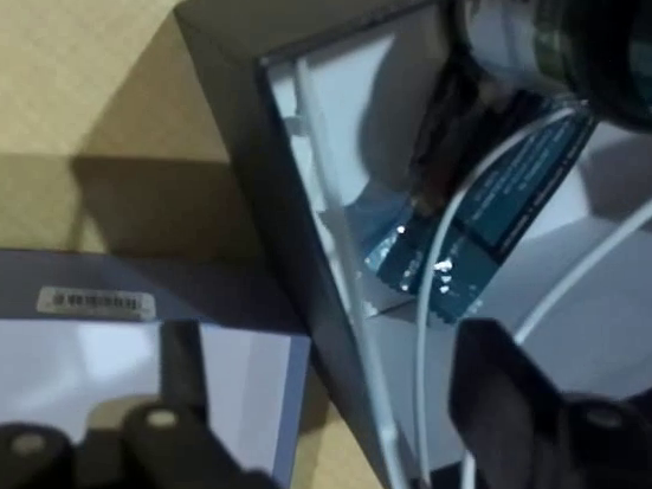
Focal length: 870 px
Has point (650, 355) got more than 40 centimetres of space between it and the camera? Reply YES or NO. NO
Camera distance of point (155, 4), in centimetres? around 25.5 centimetres
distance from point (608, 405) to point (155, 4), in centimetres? around 17.7 centimetres
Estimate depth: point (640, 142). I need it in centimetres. around 31.5 centimetres
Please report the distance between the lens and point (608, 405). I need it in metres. around 0.136 metres
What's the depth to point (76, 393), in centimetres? around 28.7 centimetres
